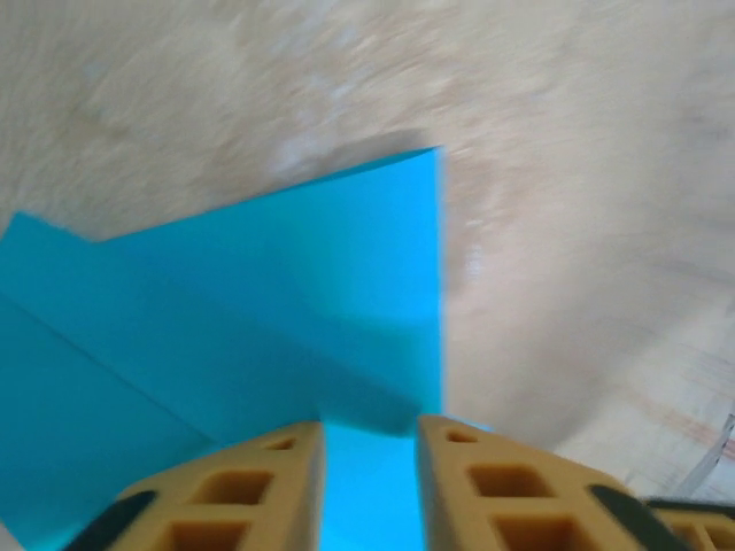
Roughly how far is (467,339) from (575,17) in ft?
0.310

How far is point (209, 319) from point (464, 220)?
0.070 metres

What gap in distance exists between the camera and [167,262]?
0.239 feet

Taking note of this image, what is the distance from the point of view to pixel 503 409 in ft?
0.555

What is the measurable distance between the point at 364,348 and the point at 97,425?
55 mm

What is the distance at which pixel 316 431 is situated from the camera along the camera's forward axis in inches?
3.34

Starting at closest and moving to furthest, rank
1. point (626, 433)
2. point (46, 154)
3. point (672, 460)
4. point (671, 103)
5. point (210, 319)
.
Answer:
point (46, 154), point (210, 319), point (671, 103), point (626, 433), point (672, 460)

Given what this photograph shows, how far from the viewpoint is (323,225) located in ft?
0.288

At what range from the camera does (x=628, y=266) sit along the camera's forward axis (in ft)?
0.650

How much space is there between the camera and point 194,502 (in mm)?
64

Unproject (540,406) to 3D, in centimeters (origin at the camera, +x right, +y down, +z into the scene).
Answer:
(7.5, 5.7, 18.9)

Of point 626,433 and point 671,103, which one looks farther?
point 626,433

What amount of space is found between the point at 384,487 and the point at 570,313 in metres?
0.102

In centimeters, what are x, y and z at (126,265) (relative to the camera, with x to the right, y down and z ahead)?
(-3.7, -0.1, 6.9)

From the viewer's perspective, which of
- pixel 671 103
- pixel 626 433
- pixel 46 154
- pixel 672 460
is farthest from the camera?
pixel 672 460

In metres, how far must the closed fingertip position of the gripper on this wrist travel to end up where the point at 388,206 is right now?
0.049

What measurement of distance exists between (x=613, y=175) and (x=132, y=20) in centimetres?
15.9

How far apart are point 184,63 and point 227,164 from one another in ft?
0.054

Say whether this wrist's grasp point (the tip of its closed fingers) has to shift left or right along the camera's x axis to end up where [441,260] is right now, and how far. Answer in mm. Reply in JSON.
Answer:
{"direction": "right", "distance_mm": 20}

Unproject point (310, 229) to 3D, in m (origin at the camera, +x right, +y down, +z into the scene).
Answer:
(-0.010, -0.008, 0.086)

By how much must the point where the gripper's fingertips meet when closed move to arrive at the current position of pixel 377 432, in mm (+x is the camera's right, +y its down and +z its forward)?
(3, 7, 23)

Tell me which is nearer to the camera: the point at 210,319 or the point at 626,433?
the point at 210,319

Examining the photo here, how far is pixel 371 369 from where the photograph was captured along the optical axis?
0.109 m

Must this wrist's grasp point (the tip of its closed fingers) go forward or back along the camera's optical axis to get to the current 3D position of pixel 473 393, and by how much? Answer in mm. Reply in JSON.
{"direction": "forward", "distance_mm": 57}

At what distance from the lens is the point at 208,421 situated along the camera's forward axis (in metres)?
0.086

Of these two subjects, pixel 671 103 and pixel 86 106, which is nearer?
pixel 86 106

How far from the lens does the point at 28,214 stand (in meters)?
0.061
